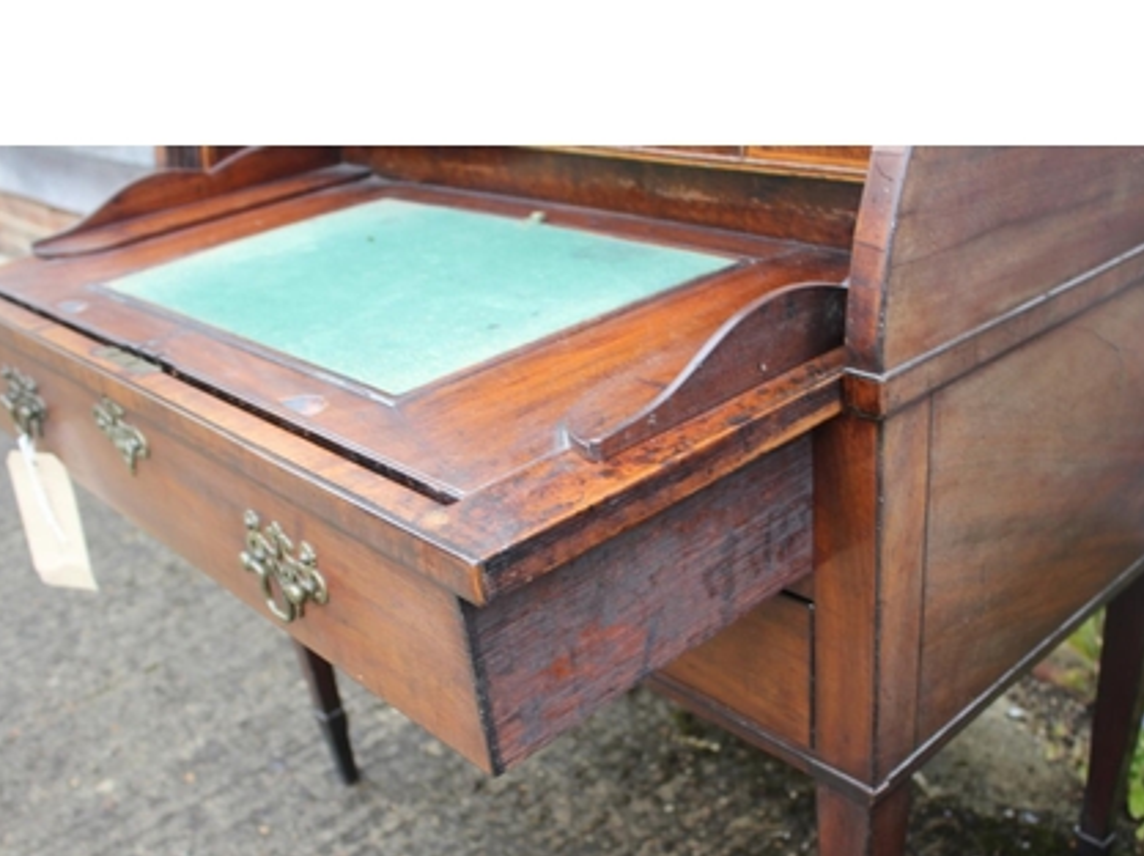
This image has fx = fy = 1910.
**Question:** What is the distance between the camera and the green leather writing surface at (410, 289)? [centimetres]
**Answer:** 149.9 cm

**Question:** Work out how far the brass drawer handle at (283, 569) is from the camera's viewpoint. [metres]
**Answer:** 1.335 m

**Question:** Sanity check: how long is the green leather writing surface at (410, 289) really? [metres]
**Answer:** 0.488 m

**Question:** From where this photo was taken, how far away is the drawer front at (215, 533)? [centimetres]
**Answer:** 144.0 cm

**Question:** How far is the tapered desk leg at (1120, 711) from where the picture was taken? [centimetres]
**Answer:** 182.0 cm

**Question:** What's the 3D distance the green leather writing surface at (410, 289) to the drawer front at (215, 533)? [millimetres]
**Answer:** 246 mm

